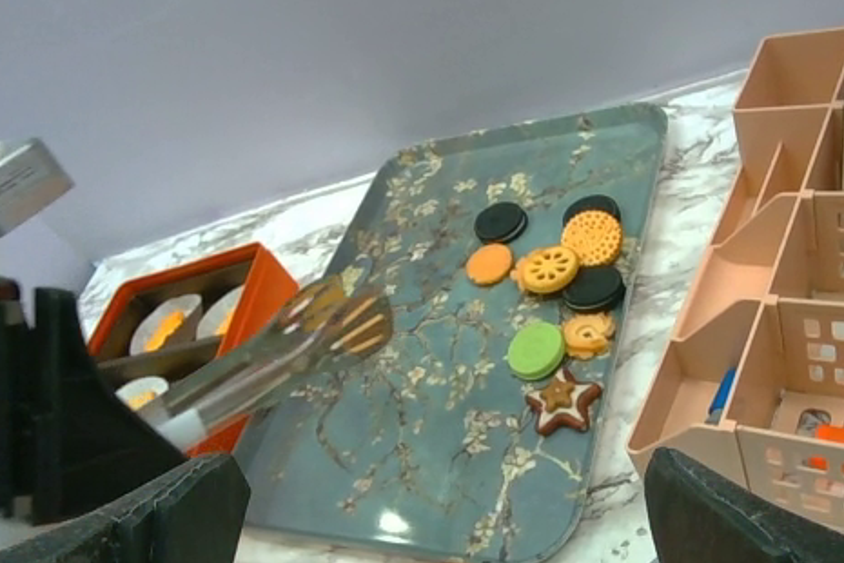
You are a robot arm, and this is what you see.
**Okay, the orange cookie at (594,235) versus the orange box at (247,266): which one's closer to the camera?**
the orange cookie

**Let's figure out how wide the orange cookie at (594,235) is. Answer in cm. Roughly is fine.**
about 5 centimeters

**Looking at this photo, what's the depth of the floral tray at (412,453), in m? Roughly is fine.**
about 0.52 meters

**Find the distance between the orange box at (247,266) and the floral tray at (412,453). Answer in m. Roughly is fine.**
about 0.31 meters

